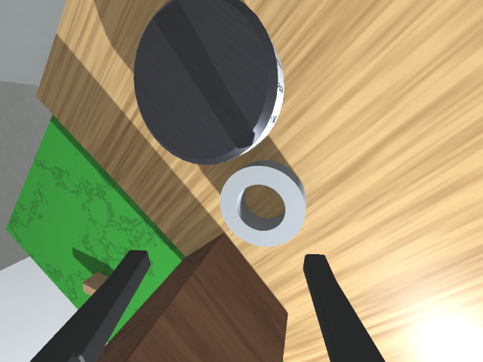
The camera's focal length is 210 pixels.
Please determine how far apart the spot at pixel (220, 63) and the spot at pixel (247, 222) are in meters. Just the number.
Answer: 0.10
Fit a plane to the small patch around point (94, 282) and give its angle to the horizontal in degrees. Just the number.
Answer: 90
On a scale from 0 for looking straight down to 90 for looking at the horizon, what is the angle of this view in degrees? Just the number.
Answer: 24
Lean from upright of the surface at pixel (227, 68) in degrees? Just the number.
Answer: 90
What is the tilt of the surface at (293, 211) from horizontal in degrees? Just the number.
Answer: 0
